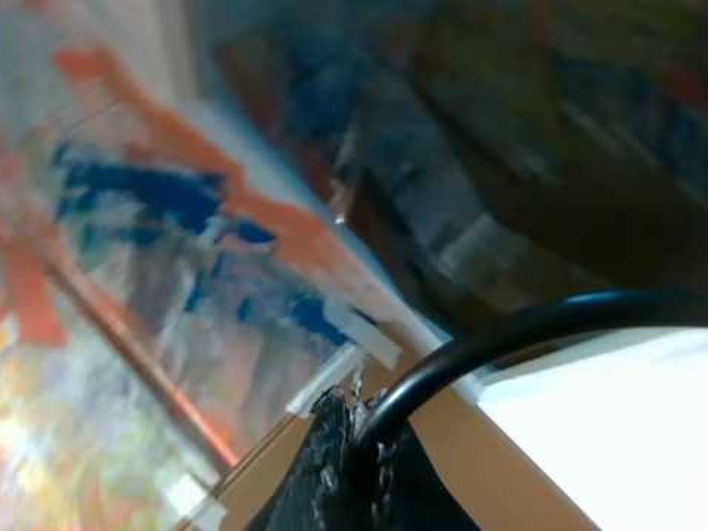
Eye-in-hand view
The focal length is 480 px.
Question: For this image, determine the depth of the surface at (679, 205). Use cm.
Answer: 132

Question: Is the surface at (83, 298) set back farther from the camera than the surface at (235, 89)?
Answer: No.

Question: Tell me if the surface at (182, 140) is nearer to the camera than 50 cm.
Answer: No.

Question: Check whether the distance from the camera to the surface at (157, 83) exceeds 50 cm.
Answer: Yes.

